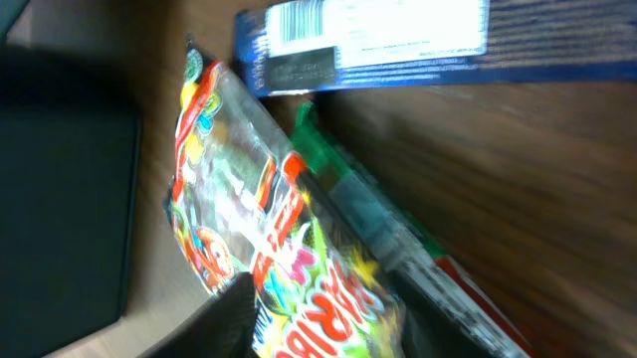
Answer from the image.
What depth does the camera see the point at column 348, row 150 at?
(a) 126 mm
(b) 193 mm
(a)
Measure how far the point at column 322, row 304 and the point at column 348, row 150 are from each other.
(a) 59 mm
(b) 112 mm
(a)
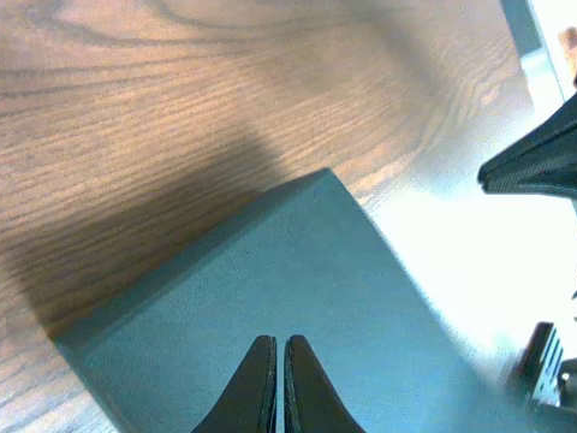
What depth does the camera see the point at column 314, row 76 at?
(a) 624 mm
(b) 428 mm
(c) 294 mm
(b)
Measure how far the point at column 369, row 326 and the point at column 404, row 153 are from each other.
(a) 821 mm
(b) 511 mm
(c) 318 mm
(c)
